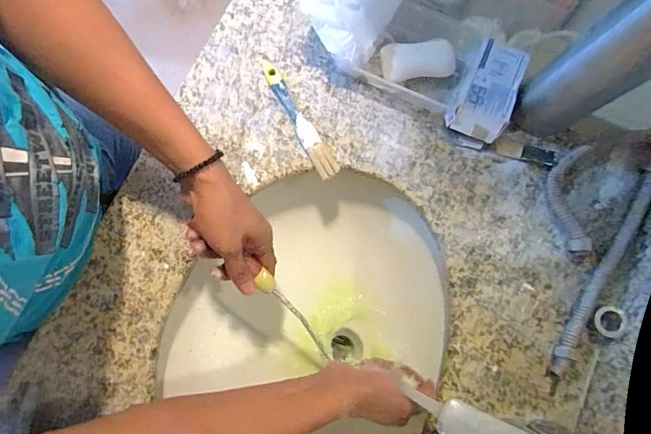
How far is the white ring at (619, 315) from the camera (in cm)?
44.9
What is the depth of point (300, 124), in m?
0.52
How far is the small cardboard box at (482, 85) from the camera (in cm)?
50.7
